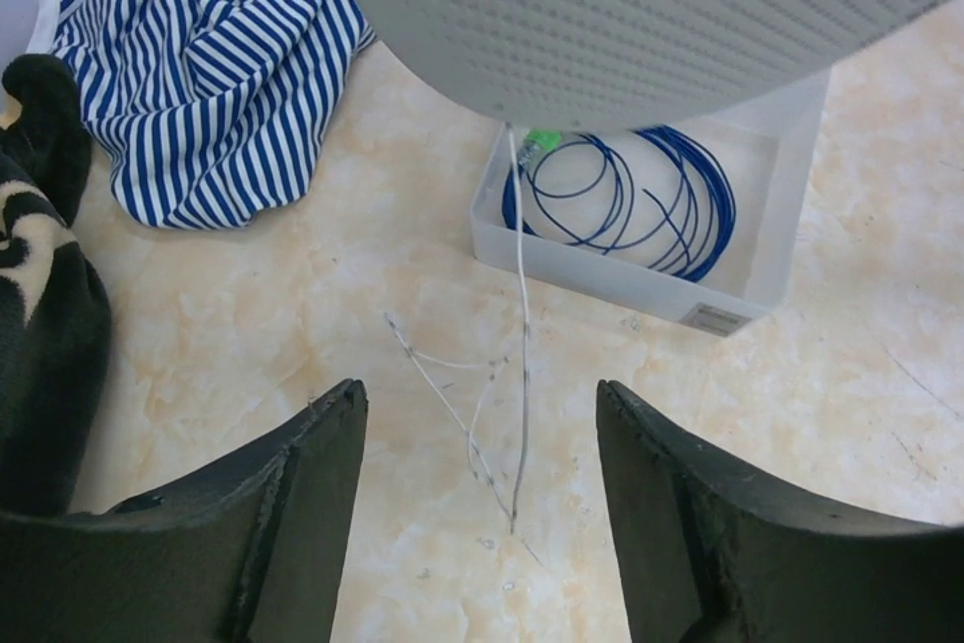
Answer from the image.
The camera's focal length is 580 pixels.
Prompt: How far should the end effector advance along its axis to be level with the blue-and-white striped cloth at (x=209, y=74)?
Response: 27.6 centimetres ahead.

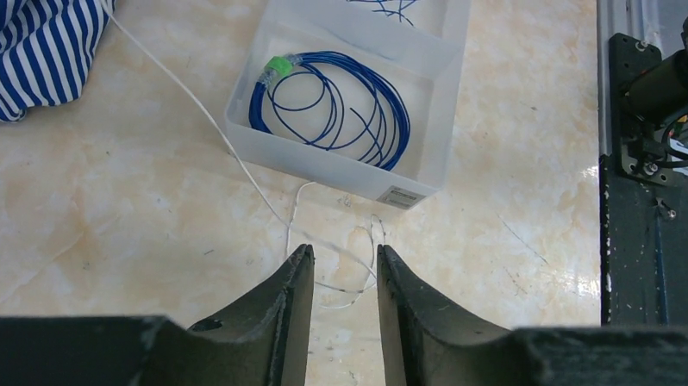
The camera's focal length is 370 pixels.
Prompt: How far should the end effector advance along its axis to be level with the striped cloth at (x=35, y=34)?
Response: 18.4 centimetres ahead.

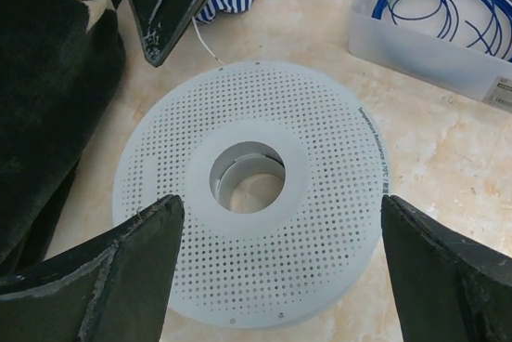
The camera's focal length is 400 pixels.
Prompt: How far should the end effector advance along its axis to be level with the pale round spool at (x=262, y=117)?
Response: 13.4 centimetres ahead.

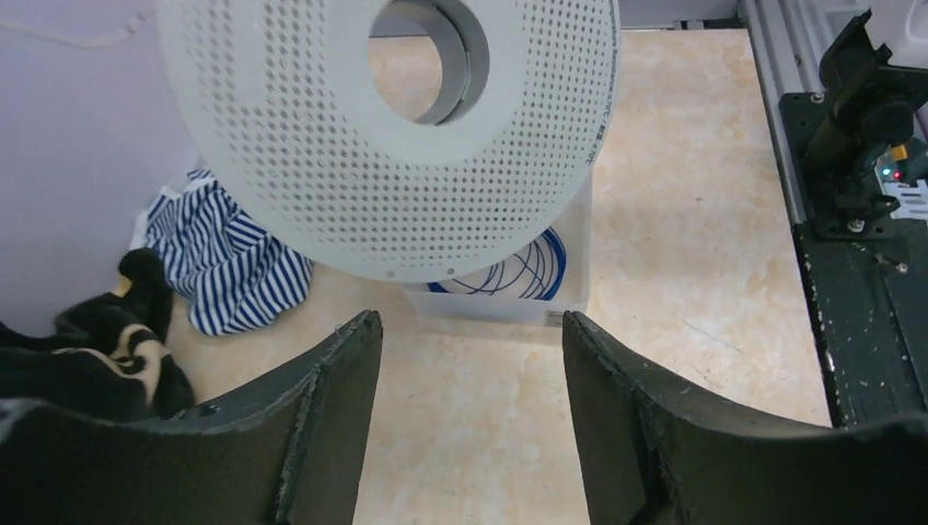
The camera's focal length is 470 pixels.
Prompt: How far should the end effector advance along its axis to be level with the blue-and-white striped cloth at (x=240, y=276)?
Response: 22.4 centimetres ahead.

